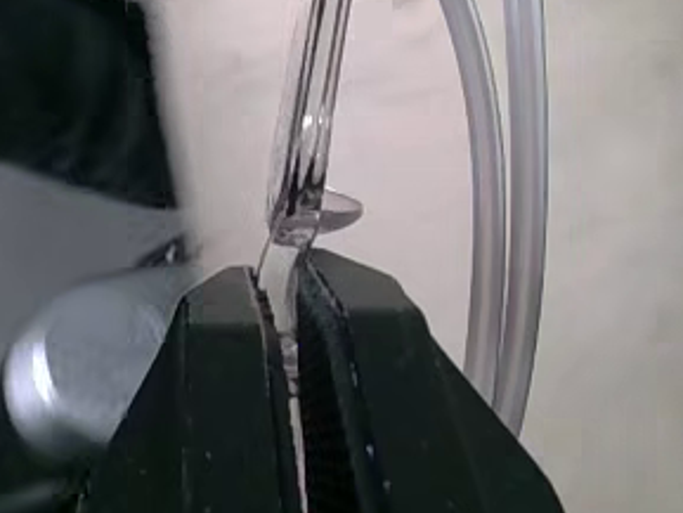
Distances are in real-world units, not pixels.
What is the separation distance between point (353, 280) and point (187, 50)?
0.16 metres

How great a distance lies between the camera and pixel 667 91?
6.24 inches

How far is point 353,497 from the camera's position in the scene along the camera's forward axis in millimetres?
66

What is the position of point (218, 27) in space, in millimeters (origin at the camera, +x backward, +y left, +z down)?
(-230, 30, -57)

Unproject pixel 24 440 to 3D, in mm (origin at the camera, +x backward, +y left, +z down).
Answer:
(-403, 140, 82)

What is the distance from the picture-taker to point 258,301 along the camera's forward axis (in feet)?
0.28

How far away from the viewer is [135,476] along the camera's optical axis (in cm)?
6.5

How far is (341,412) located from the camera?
0.07m

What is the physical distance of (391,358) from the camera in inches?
2.93

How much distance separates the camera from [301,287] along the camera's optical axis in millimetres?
89

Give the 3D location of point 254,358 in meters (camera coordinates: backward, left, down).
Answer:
(-0.075, 0.007, 0.008)

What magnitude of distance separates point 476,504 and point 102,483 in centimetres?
2.6

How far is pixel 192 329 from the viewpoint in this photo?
3.05 inches

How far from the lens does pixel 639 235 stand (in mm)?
159
